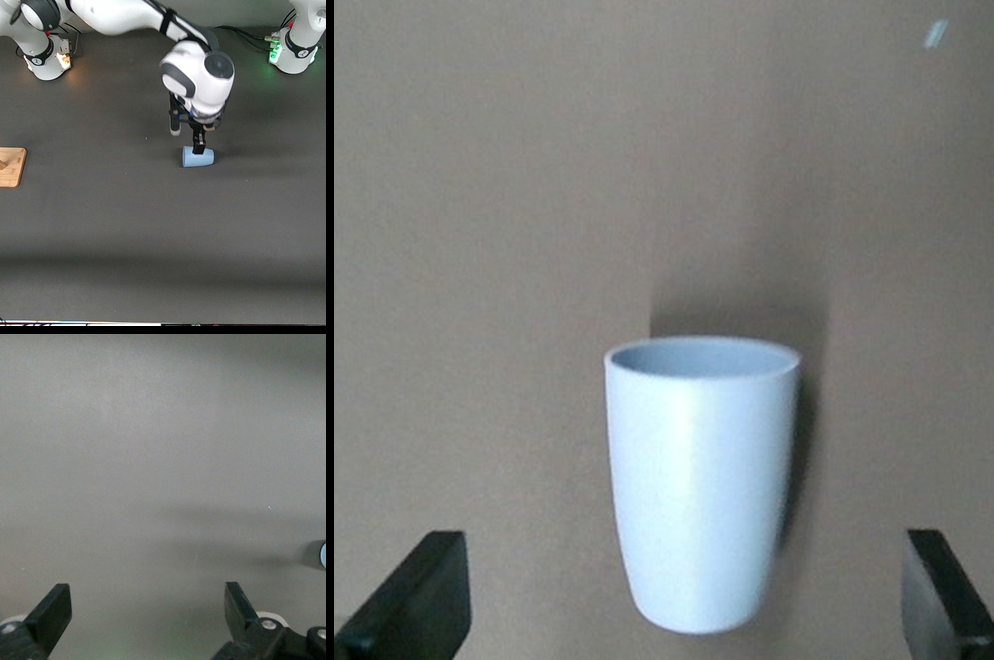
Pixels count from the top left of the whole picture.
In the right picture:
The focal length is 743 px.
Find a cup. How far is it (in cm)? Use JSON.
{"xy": [699, 483], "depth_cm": 27.4}
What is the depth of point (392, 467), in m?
0.348
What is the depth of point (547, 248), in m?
0.343
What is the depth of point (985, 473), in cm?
33.2
